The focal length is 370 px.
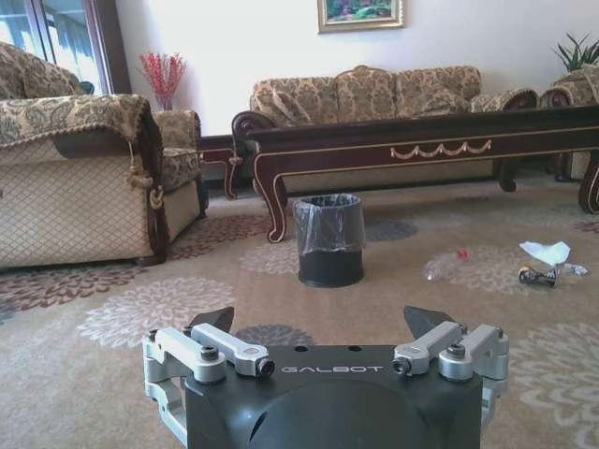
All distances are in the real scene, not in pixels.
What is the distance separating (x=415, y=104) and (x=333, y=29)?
1.041 meters

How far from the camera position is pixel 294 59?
343.0 cm

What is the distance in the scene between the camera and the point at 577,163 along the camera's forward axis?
96.11 inches

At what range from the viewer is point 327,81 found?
3.234 meters

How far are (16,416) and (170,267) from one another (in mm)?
815

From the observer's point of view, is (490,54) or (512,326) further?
(490,54)

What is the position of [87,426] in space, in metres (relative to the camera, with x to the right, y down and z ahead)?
(-0.387, 0.356, 0.662)

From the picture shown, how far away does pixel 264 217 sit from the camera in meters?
2.239

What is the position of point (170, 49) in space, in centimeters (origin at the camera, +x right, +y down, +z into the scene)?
(-119.5, -165.8, 335.9)

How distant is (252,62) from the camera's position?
11.218 ft

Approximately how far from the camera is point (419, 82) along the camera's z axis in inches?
126.25

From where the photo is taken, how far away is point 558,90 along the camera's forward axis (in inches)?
98.09

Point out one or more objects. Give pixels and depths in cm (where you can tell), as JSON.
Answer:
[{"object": "clear bottle", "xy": [445, 267]}, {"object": "dark wrapper", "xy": [535, 275], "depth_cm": 107.2}]

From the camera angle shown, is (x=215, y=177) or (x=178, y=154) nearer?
(x=178, y=154)

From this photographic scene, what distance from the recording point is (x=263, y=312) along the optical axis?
3.429 ft

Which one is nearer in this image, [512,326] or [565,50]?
[512,326]

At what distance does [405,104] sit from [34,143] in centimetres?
282.9

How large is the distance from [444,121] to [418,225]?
1.641 feet
